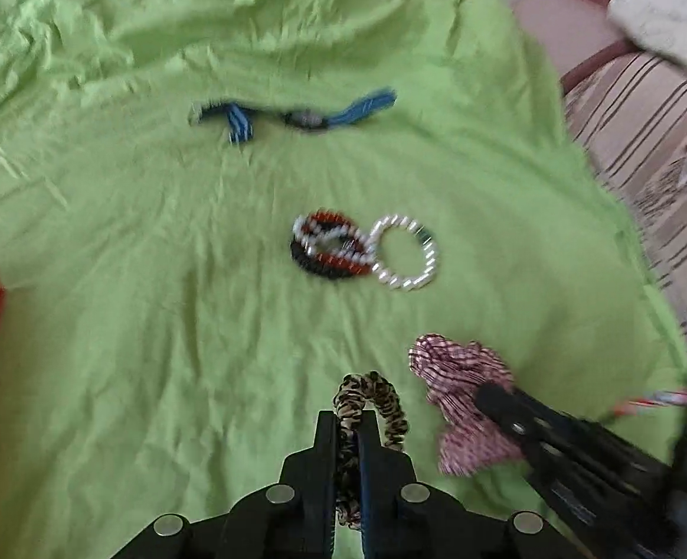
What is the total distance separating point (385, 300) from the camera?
253mm

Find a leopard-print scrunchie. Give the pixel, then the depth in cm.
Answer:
(372, 395), 13.0 cm

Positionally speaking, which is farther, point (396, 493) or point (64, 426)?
point (64, 426)

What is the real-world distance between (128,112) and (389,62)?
1.056 feet

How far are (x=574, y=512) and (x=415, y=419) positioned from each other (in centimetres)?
11.4

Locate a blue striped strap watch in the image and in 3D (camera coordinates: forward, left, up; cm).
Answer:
(300, 113), at (36.5, 4.7, 18.1)

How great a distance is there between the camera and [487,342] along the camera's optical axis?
249 millimetres

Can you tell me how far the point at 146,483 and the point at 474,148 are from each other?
1.423 ft

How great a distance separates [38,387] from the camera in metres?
0.145

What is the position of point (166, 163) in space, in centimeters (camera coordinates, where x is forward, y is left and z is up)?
(26.9, 14.6, 10.0)

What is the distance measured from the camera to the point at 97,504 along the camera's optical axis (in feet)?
0.402

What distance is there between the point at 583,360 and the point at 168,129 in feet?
1.417

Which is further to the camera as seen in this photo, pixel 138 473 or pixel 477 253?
pixel 477 253

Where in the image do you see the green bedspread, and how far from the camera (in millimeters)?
(126, 263), 207 millimeters

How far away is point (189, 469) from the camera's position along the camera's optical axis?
15.2cm

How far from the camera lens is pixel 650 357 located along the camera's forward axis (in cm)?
29.8

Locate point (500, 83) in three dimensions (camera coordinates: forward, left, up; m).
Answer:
(0.403, -0.204, 0.268)

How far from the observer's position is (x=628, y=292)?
1.144ft

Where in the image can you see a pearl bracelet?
(407, 257)

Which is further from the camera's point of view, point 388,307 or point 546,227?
point 546,227

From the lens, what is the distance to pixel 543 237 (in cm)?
35.2
